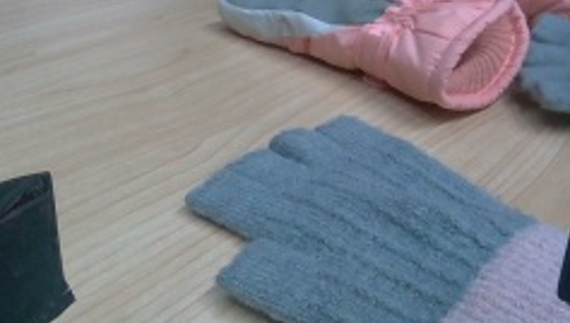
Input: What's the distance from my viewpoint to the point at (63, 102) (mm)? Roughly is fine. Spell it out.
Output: two hundred seventy millimetres
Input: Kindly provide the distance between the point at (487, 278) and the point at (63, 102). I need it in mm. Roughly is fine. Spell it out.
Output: two hundred nineteen millimetres
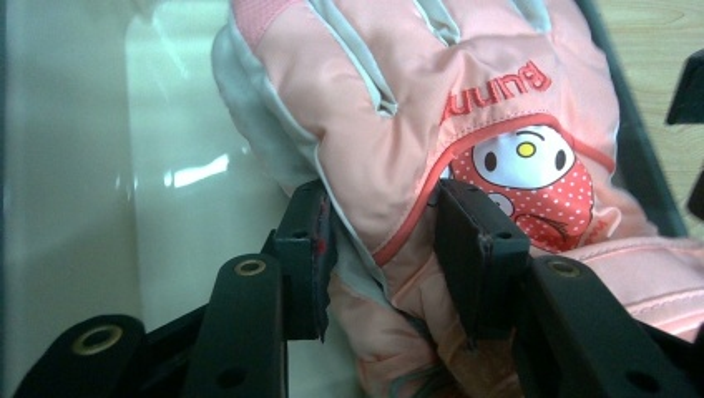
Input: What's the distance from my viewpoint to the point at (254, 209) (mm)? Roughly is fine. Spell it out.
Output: one hundred seventy millimetres
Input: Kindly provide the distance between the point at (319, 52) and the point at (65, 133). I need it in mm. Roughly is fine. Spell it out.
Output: ninety-two millimetres
